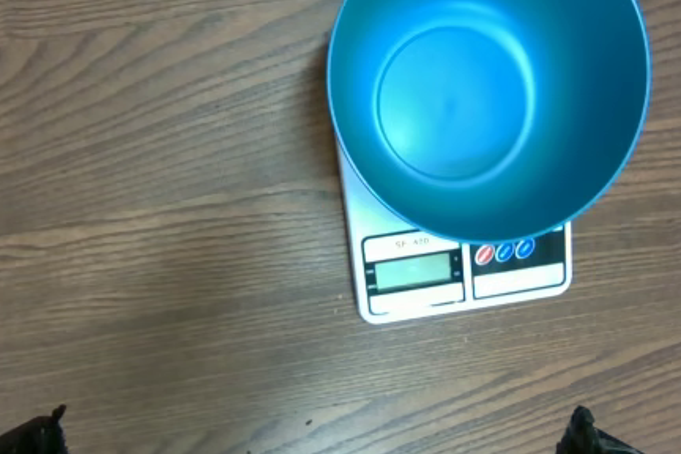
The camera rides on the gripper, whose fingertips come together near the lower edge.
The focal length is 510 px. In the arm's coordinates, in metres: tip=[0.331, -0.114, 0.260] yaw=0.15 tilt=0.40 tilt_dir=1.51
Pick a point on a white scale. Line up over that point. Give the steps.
White scale: at (424, 275)
Spot straight below the gripper: (285, 287)
Error right in the image ≈ 0.095 m
Error up in the image ≈ 0.011 m
Image right, in the arm's axes = (cos(yaw), sin(yaw)) = (cos(0.15), sin(0.15)) = (0.989, 0.149)
Image up, in the arm's axes = (-sin(yaw), cos(yaw)) = (-0.149, 0.989)
Move = error right × image right + error up × image up = 0.095 × (0.989, 0.149) + 0.011 × (-0.149, 0.989) = (0.092, 0.025) m
New position = tip + move = (0.331, -0.114) + (0.092, 0.025) = (0.423, -0.089) m
Length of the move = √(0.092² + 0.025²) = 0.095 m
Lined up before moving (within 0.02 m)? 0.095 ≥ 0.02, so no
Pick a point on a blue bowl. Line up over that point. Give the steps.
Blue bowl: at (492, 70)
Spot straight below the gripper: (285, 287)
Error right in the image ≈ 0.129 m
Error up in the image ≈ 0.143 m
Image right, in the arm's axes = (cos(yaw), sin(yaw)) = (cos(0.15), sin(0.15)) = (0.989, 0.149)
Image up, in the arm's axes = (-sin(yaw), cos(yaw)) = (-0.149, 0.989)
Move = error right × image right + error up × image up = 0.129 × (0.989, 0.149) + 0.143 × (-0.149, 0.989) = (0.106, 0.161) m
New position = tip + move = (0.331, -0.114) + (0.106, 0.161) = (0.437, 0.047) m
Length of the move = √(0.106² + 0.161²) = 0.193 m
Lined up before moving (within 0.02 m)? 0.193 ≥ 0.02, so no
